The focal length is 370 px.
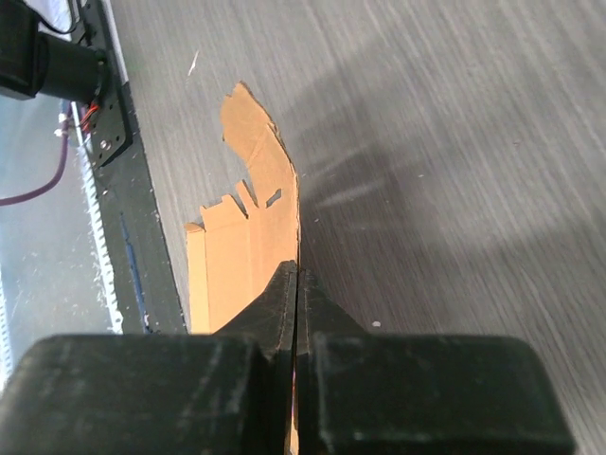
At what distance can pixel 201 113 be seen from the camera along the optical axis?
0.332 metres

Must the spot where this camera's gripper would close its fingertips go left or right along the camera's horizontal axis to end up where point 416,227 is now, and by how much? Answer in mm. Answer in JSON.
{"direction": "right", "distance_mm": 69}

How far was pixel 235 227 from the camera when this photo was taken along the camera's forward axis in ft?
0.973

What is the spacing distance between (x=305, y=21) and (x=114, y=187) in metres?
0.282

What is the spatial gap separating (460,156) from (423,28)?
3.16 inches

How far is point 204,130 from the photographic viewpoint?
0.330 metres

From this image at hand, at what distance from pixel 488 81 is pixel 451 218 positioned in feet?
0.247

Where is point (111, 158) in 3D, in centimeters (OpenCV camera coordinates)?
(-21.8, -7.7, 41.5)

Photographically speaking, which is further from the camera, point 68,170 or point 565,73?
point 68,170

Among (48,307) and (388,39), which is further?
(48,307)

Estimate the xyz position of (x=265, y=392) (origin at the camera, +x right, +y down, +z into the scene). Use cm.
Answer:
(-0.6, 2.4, 5.4)

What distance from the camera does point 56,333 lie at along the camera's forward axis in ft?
1.671

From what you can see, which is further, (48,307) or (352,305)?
(48,307)

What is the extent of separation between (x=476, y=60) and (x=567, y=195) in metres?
0.086

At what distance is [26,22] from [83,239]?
23.8 cm

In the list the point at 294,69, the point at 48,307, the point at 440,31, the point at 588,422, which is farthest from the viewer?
the point at 48,307

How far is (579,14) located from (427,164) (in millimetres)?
96

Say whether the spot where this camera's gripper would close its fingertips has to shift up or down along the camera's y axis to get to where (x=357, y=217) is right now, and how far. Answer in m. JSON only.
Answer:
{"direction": "up", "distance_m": 0.024}

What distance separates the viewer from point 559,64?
0.179m

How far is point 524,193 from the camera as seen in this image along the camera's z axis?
0.616 feet

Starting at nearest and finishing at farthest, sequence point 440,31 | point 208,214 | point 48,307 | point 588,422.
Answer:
point 588,422 → point 440,31 → point 208,214 → point 48,307

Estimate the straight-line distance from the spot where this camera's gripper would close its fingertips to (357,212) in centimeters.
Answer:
10.4

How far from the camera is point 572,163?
6.92 inches

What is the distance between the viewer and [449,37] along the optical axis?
0.208 meters

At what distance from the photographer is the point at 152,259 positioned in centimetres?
37.4

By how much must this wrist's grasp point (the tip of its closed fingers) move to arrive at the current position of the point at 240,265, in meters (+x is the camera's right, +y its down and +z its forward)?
(-0.047, 0.012, 0.139)

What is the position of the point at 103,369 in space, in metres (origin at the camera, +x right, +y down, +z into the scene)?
(-0.018, 0.013, 0.033)
